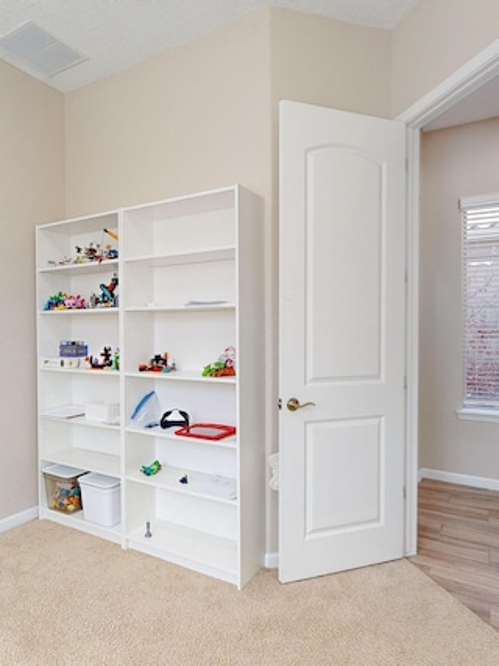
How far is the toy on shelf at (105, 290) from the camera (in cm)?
266.3
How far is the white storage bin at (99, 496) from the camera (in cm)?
256.6
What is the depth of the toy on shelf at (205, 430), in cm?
226.8
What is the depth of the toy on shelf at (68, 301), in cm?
282.8
